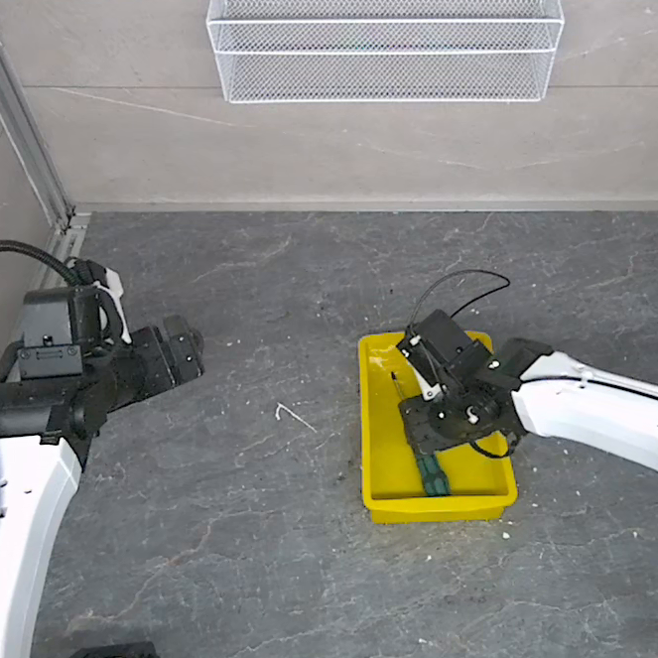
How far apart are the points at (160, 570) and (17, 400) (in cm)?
41.0
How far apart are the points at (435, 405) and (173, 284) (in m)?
0.522
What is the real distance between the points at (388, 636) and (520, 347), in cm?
37.8
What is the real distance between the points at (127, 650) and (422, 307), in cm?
60.7
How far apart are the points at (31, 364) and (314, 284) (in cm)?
58.3
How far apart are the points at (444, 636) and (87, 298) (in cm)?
53.7
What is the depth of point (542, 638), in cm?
80.4
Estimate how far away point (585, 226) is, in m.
1.217
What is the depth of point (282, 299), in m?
1.115
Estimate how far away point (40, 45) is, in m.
1.033
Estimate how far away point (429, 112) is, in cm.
112.2
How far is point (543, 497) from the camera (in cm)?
91.4
